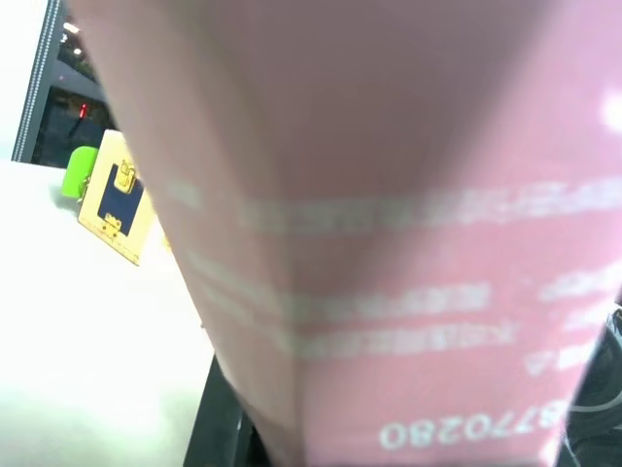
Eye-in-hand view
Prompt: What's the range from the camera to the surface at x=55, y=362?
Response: 280 millimetres

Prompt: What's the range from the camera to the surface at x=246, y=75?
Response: 113 millimetres

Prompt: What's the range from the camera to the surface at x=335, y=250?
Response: 112 millimetres

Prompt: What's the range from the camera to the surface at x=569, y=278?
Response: 111 millimetres

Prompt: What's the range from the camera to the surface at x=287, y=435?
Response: 95 millimetres

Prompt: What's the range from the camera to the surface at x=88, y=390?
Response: 271 millimetres

